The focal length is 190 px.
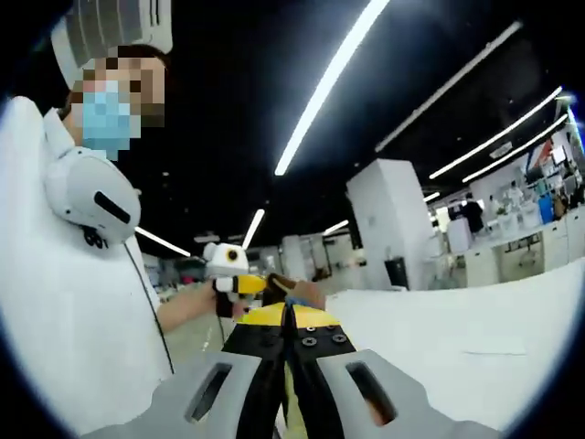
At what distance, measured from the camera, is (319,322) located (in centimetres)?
8.4

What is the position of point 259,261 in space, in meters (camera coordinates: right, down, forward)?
(-1.007, 1.387, 6.374)

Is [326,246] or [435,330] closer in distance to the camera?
[435,330]

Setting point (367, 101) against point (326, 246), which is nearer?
point (367, 101)

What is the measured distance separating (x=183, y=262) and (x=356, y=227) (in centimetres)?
567.6

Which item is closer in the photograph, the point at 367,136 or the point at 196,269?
the point at 367,136

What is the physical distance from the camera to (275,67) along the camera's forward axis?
151.8 centimetres

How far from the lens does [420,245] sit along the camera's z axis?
8.674 ft

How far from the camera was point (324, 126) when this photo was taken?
2480 millimetres

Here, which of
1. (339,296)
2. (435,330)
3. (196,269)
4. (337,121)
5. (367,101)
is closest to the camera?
(435,330)

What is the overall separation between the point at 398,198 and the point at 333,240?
3.46m

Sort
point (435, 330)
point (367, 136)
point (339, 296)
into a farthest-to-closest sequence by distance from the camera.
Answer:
point (367, 136), point (339, 296), point (435, 330)

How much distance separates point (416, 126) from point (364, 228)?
2141 millimetres

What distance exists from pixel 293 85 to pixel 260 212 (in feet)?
11.43

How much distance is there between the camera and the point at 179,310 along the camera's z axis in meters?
0.33

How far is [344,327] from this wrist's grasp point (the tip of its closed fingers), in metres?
1.05

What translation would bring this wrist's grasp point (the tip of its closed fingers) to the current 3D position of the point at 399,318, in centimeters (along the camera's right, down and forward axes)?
(58.2, 47.5, 69.1)

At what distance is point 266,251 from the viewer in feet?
21.35

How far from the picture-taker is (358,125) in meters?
2.50

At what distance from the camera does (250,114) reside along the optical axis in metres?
2.13

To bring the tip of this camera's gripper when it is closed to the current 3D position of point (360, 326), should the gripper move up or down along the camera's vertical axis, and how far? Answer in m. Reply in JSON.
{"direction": "down", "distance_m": 0.533}

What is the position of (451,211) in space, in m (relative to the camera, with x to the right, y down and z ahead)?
(4.457, -0.222, 3.964)

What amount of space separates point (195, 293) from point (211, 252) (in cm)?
9.5

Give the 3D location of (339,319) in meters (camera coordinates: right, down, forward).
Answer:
(0.333, 0.659, 1.131)

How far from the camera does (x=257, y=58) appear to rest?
4.561ft

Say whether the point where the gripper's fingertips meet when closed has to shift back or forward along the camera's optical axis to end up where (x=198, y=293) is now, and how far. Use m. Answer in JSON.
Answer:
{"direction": "forward", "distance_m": 0.211}

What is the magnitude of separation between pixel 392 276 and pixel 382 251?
0.94m
